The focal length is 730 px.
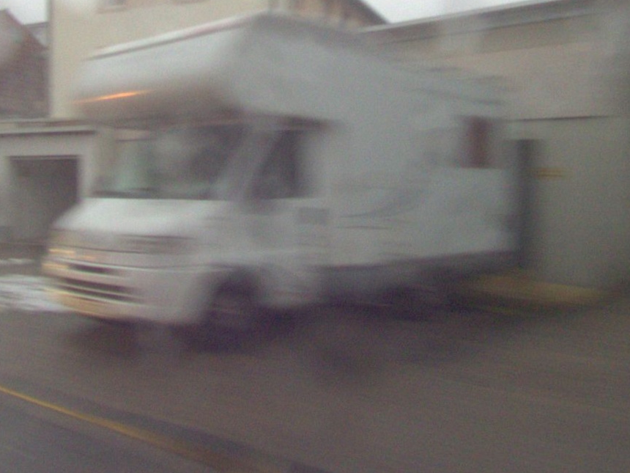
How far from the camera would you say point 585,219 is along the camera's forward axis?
396 inches

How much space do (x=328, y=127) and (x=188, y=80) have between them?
157 centimetres

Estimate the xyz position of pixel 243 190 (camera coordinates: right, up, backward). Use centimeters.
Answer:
(-62, 38, -623)

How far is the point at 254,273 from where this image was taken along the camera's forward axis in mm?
6352

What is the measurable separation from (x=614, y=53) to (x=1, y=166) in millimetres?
13789

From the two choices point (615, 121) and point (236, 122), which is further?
point (615, 121)

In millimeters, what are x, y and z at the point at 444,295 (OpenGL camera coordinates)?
(1462, -654, -8797)

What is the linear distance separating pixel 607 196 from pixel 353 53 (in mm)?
4490

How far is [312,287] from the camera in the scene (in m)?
6.84

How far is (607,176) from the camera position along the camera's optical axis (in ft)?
32.2

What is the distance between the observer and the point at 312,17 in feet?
21.6

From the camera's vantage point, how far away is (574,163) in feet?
33.0

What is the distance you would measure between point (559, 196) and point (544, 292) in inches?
50.1

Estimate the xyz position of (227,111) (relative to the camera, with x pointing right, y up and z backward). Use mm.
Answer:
(-743, 1018, -6069)

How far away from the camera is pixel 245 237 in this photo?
6181 mm

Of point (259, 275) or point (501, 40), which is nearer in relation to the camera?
point (259, 275)

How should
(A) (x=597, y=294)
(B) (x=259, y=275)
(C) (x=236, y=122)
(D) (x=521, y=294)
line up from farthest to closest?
(D) (x=521, y=294)
(A) (x=597, y=294)
(C) (x=236, y=122)
(B) (x=259, y=275)

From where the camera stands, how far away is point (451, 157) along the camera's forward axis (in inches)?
339

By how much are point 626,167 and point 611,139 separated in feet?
1.36

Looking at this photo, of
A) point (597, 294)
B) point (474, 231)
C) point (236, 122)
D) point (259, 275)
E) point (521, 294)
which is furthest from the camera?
point (521, 294)

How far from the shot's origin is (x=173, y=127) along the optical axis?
23.5 feet

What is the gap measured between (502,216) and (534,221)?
1.16m

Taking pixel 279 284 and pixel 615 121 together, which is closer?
pixel 279 284
